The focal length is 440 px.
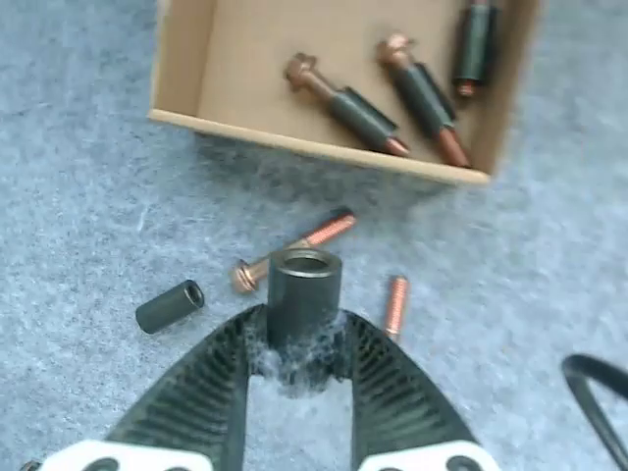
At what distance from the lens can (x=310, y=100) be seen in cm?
23.5

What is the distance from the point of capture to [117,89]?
0.247 metres

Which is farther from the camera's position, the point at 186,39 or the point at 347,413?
the point at 347,413

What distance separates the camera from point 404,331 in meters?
0.246

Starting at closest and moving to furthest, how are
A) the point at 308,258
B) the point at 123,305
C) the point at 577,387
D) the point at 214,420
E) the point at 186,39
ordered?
1. the point at 214,420
2. the point at 308,258
3. the point at 186,39
4. the point at 577,387
5. the point at 123,305

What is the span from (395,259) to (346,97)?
0.089 meters

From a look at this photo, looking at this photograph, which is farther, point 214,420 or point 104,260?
point 104,260

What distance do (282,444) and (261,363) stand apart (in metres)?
0.176

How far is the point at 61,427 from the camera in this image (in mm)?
275

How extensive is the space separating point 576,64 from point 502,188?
70mm

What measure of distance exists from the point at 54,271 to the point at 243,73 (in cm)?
16.1

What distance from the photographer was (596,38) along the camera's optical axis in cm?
22.0

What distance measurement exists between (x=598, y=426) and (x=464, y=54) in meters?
0.210

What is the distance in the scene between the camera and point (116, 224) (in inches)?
10.09

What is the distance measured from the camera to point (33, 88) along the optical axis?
252mm

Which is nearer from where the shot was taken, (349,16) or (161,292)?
(349,16)

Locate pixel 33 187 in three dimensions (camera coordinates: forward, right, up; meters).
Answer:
(0.259, -0.170, 0.028)

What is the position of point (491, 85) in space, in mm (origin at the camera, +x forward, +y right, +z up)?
(217, 81, 73)

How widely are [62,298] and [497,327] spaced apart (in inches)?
9.90

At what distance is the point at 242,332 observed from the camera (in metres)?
0.113

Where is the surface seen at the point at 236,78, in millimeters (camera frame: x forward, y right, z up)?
(238, -47, 84)

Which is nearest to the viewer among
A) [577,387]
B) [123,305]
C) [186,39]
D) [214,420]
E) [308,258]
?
[214,420]

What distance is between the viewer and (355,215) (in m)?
0.242
